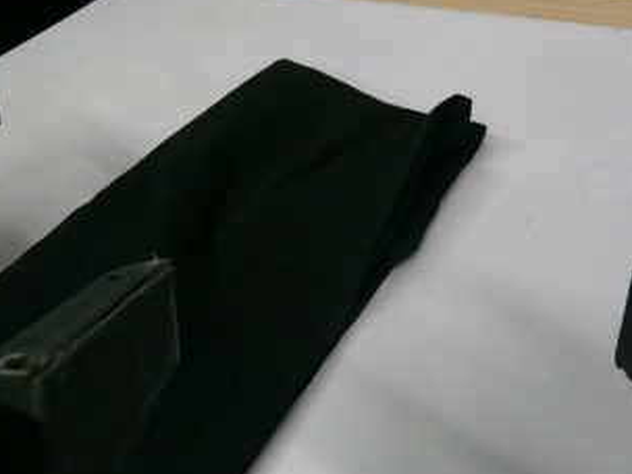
What is the distance between the spot at pixel x=269, y=458 and the spot at pixel x=396, y=296, measured point to point? (in centimetres) Answer in JSON.
=> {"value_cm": 8.7}
Is the spot at pixel x=495, y=42 or is the spot at pixel x=396, y=296 the farther one from the camera? Answer in JSON.
=> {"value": "spot at pixel x=495, y=42"}
Quick one: depth of the spot at pixel x=545, y=383? (in centimetres) Answer in JSON.
=> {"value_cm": 16.6}
Given the spot at pixel x=568, y=379 and the spot at pixel x=181, y=144, return the one farther from the camera. Answer in JSON.
=> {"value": "spot at pixel x=181, y=144"}
From the camera's point of view, is the spot at pixel x=524, y=400 more than 34 cm away? Answer in JSON.
=> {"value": false}
How far away from the viewer does the spot at pixel x=269, y=458 sit? (in centimetres) Answer in JSON.
=> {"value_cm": 17.9}
Estimate, in the real 3D scene, the distance from the spot at pixel x=568, y=379 to the spot at pixel x=181, y=144. (in centimetres) Answer in JSON.
=> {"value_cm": 24.4}
